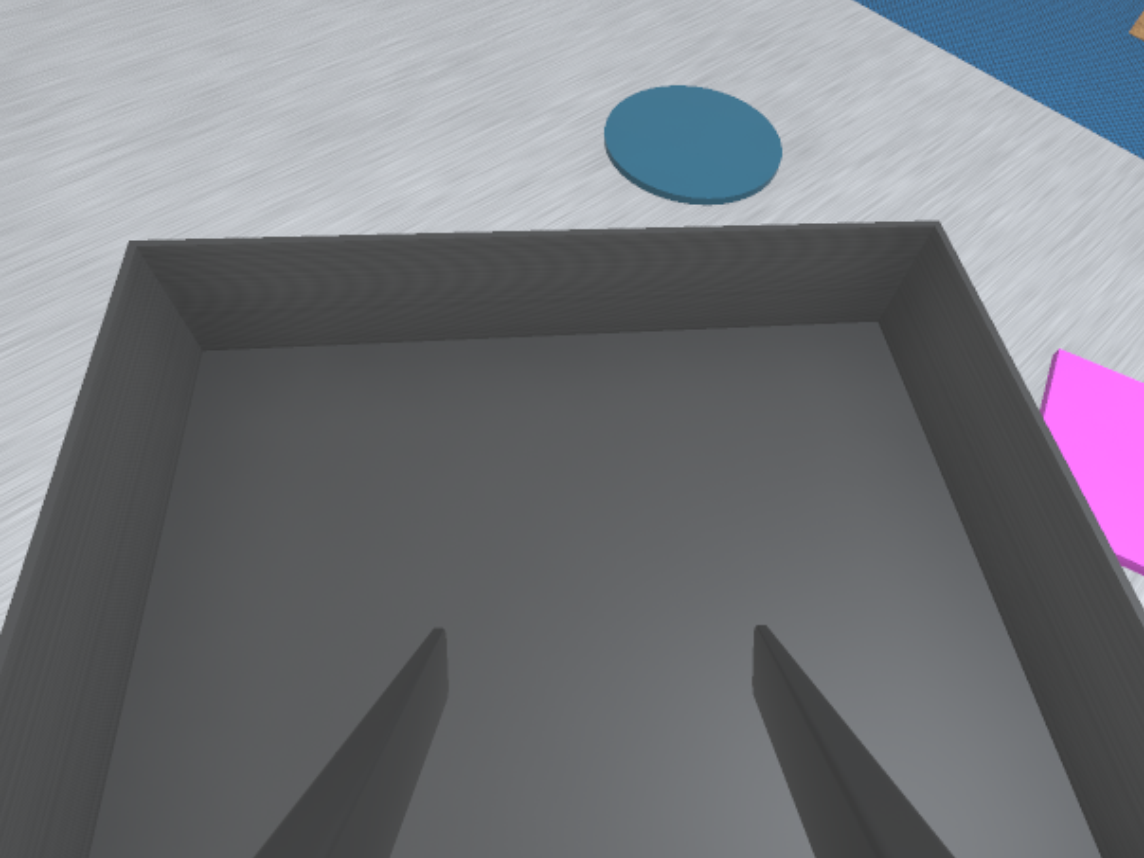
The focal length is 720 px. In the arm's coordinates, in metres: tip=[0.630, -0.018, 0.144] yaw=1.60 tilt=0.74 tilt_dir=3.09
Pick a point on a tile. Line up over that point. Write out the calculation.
Tile: at (1139, 468)
Spot straight below the gripper: (583, 725)
Offset right in the picture ≈ 0.211 m
Offset up in the picture ≈ 0.091 m
Picture right, in the arm's axes = (cos(yaw), sin(yaw)) = (cos(1.60), sin(1.60)) = (-0.029, 1.000)
Picture up, in the arm's axes = (-sin(yaw), cos(yaw)) = (-1.000, -0.029)
Move = offset right × picture right + offset up × picture up = 0.211 × (-0.029, 1.000) + 0.091 × (-1.000, -0.029) = (-0.097, 0.208) m
Goal = tip + move = (0.630, -0.018) + (-0.097, 0.208) = (0.533, 0.190) m
Distance to move = √((-0.097)² + 0.208²) = 0.230 m
Already lined up (within 0.02 m)? 0.230 ≥ 0.02, so no
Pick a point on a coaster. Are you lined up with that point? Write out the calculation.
Coaster: at (692, 144)
Spot straight below the gripper: (583, 725)
Offset right in the picture ≈ 0.054 m
Offset up in the picture ≈ 0.272 m
Picture right, in the arm's axes = (cos(yaw), sin(yaw)) = (cos(1.60), sin(1.60)) = (-0.029, 1.000)
Picture up, in the arm's axes = (-sin(yaw), cos(yaw)) = (-1.000, -0.029)
Move = offset right × picture right + offset up × picture up = 0.054 × (-0.029, 1.000) + 0.272 × (-1.000, -0.029) = (-0.274, 0.046) m
Goal = tip + move = (0.630, -0.018) + (-0.274, 0.046) = (0.356, 0.028) m
Distance to move = √((-0.274)² + 0.046²) = 0.278 m
Lined up (within 0.02 m)? 0.278 ≥ 0.02, so no
